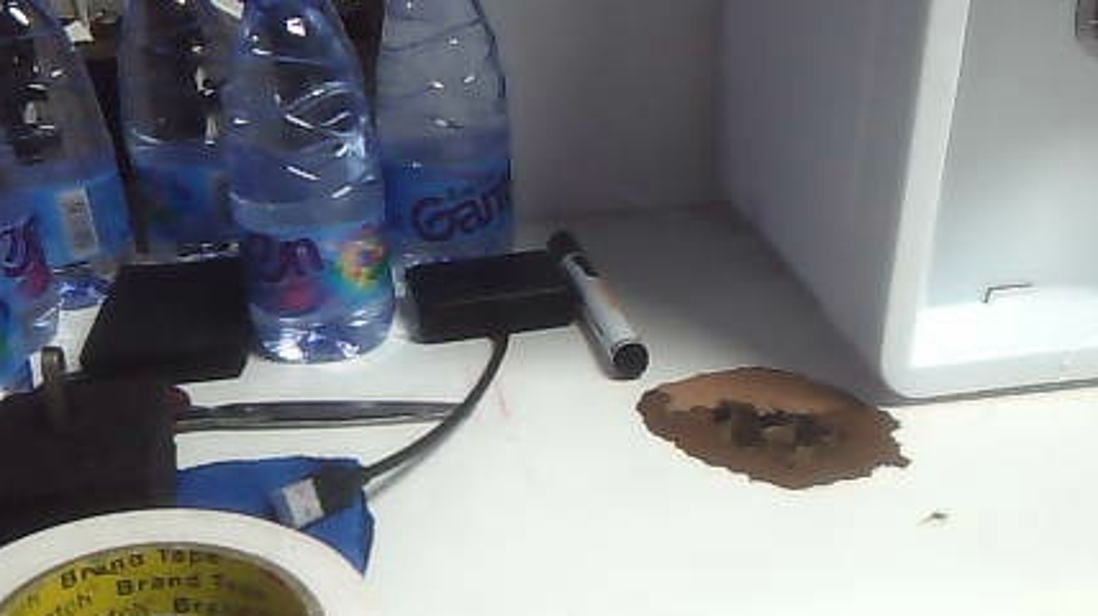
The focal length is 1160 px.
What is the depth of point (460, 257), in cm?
61.9
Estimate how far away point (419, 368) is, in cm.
54.9
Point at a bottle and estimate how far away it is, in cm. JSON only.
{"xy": [306, 165], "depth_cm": 51.1}
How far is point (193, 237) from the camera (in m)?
0.643
